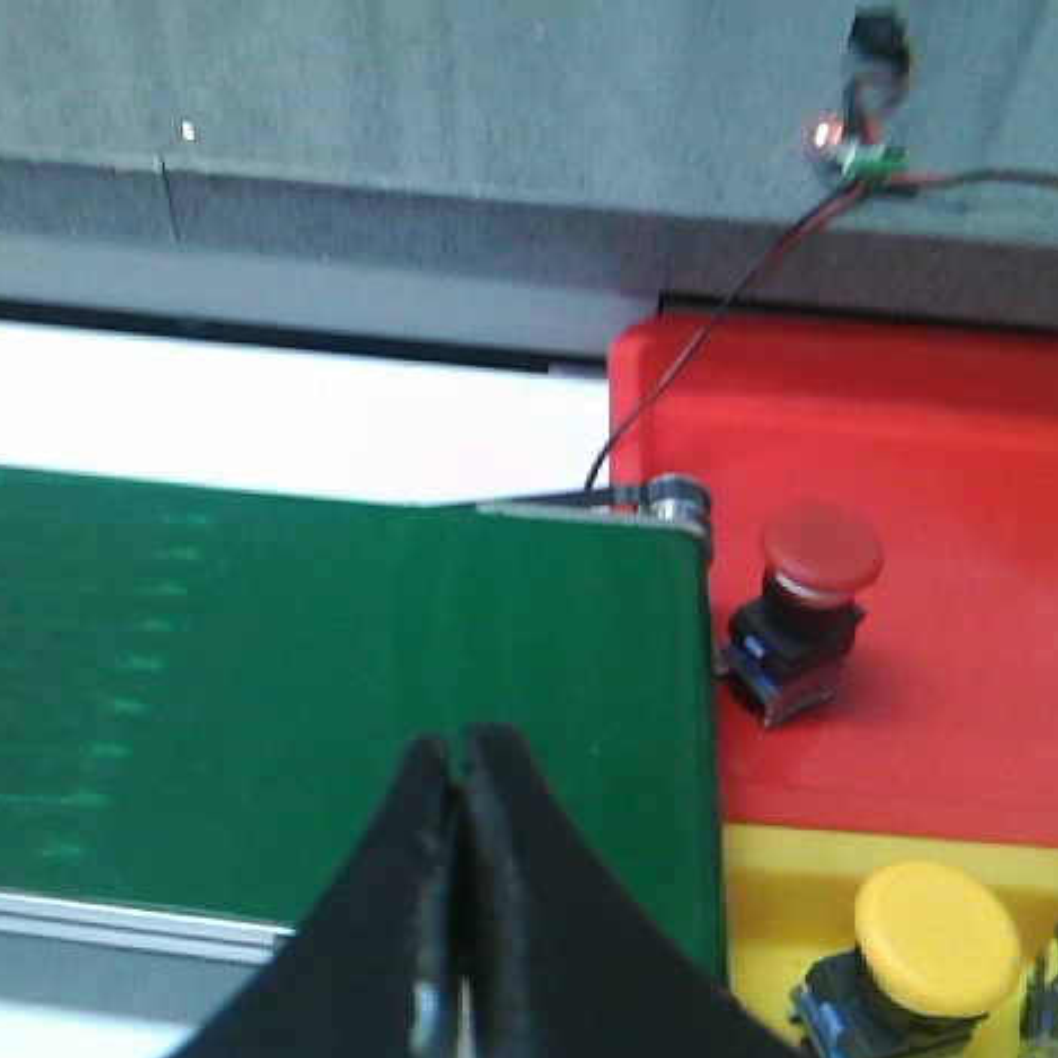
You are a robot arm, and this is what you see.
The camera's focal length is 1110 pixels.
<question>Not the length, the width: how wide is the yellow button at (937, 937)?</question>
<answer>3.8 centimeters</answer>
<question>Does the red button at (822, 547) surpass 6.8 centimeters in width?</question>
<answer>no</answer>
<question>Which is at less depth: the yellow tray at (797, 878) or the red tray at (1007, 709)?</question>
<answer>the yellow tray</answer>
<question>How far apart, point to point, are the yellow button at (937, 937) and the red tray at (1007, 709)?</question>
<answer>16.8 centimeters</answer>
